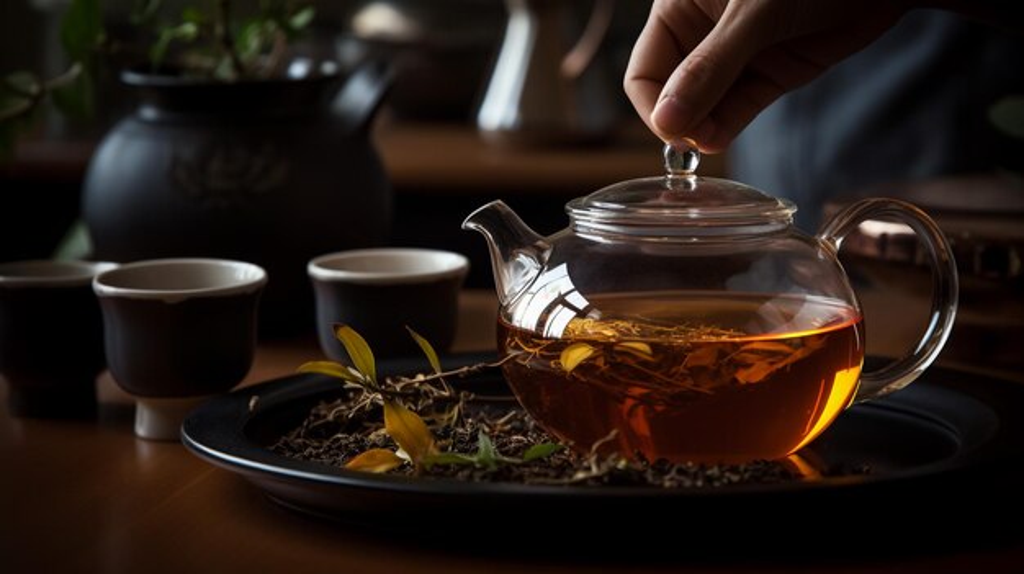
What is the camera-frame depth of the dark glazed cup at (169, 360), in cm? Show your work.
Opposite edges: (177, 259), (177, 439)
True span parallel to the image plane: about 7.3 cm
Span in pixels = 439 - 259 = 180 px
Focal length: about 2170 px
Distance from the camera = focal length * true span / span in pixels = 2170 * 7.3 / 180 = 88.0 cm
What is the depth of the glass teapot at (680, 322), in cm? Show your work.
Opposite edges: (496, 298), (957, 298)
True span parallel to the image plane: about 16.4 cm
Span in pixels = 957 - 496 = 461 px
Distance from the camera = focal length * true span / span in pixels = 2170 * 16.4 / 461 = 77.2 cm
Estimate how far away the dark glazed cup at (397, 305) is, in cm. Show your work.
Opposite edges: (307, 270), (469, 270)
True span parallel to the image plane: about 7.2 cm
Span in pixels = 469 - 307 = 162 px
Distance from the camera = focal length * true span / span in pixels = 2170 * 7.2 / 162 = 96.4 cm
